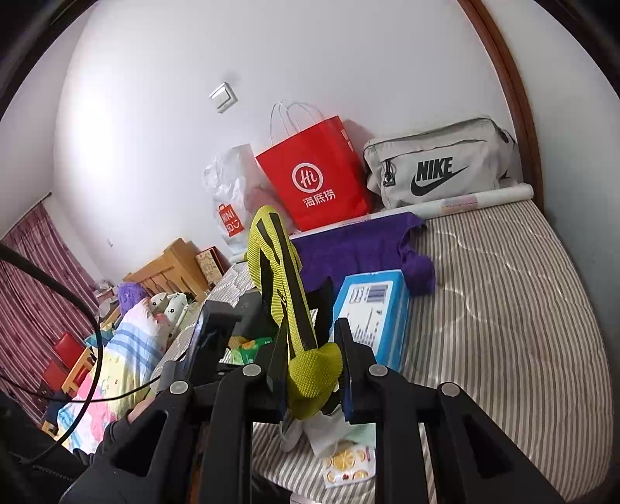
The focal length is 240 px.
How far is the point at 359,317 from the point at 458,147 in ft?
1.378

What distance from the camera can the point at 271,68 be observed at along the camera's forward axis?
515 mm

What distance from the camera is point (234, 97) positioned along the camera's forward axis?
1.963 feet

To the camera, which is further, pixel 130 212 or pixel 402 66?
pixel 130 212

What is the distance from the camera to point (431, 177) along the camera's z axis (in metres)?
0.447

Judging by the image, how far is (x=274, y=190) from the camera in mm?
714

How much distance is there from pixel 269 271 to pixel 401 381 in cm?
9.6

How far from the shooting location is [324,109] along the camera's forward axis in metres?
0.567

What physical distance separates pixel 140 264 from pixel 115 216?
0.442m

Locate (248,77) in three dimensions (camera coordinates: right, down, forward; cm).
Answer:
(-20.6, -57.3, 54.8)

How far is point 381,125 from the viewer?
54.9 cm

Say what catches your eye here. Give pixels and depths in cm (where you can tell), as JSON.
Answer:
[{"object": "striped bed cover", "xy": [504, 310], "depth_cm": 23.5}, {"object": "clear plastic bag", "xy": [229, 202]}, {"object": "red paper bag", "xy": [322, 178], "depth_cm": 58.4}, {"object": "grey NIKE bag", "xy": [442, 167], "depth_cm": 42.6}, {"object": "maroon curtain", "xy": [27, 316]}, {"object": "sachet", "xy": [349, 461], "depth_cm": 18.7}]

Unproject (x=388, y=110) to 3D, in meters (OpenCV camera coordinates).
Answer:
(0.193, -0.405, 0.517)

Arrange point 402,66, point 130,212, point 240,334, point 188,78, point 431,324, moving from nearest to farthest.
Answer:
point 431,324, point 240,334, point 402,66, point 188,78, point 130,212

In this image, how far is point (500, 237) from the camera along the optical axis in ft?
1.080

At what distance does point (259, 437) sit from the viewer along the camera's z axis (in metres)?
0.257

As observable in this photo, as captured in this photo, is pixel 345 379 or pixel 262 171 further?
pixel 262 171

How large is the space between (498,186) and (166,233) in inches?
57.36
